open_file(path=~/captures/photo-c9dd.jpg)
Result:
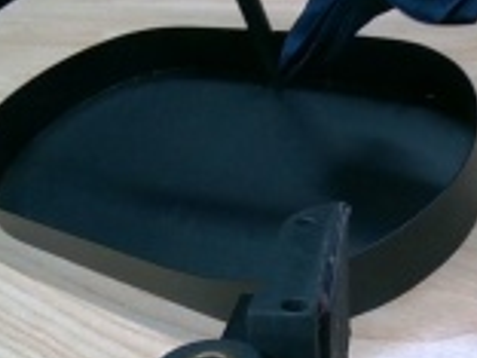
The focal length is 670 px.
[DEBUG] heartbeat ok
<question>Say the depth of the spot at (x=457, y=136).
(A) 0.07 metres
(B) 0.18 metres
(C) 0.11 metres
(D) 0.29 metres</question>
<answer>D</answer>
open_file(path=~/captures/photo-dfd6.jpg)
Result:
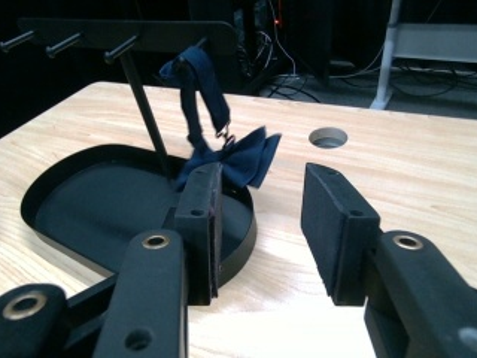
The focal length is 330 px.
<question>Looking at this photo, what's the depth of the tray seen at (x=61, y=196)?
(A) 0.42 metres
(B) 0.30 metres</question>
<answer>A</answer>
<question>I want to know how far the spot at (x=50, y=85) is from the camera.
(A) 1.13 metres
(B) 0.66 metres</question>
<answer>A</answer>
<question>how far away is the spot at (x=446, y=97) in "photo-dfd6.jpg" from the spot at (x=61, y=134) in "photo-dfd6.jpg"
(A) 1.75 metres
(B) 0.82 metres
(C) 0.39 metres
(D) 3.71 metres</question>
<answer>A</answer>
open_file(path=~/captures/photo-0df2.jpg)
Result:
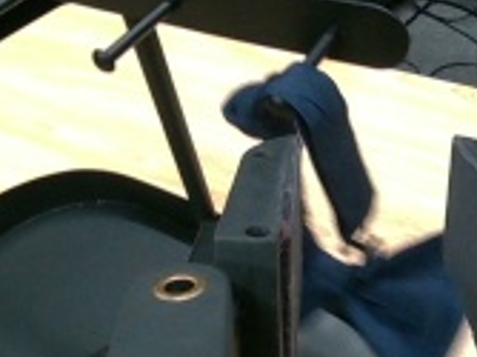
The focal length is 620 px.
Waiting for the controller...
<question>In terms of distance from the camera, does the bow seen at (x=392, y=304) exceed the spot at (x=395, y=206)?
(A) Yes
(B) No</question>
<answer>B</answer>
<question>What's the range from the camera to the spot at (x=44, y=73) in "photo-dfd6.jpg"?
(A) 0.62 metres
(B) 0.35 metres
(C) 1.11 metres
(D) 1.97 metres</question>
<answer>C</answer>
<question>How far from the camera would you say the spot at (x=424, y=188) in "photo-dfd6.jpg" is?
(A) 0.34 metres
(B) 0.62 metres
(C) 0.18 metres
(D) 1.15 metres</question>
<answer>A</answer>
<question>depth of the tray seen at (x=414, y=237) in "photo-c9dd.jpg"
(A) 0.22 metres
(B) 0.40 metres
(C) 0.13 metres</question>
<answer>A</answer>
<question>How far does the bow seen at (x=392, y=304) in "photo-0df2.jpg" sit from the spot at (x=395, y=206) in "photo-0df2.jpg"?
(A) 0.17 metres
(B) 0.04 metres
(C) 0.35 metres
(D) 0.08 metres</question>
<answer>A</answer>
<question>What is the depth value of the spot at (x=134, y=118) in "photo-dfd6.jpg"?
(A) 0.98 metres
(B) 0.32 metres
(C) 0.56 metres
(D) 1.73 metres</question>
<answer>C</answer>
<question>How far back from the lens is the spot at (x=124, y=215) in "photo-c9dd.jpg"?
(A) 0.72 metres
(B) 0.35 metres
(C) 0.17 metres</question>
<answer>B</answer>
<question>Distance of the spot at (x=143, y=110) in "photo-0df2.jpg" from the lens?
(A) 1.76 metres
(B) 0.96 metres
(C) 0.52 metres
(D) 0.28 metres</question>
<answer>C</answer>
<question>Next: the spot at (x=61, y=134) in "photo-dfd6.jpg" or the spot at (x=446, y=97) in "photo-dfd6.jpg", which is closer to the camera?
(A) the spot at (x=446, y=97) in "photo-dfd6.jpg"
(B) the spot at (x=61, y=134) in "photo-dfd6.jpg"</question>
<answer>B</answer>
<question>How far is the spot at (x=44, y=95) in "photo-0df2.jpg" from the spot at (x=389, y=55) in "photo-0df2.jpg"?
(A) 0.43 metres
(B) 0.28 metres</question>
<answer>A</answer>
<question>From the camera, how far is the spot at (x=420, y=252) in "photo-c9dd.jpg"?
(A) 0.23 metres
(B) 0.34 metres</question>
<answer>A</answer>
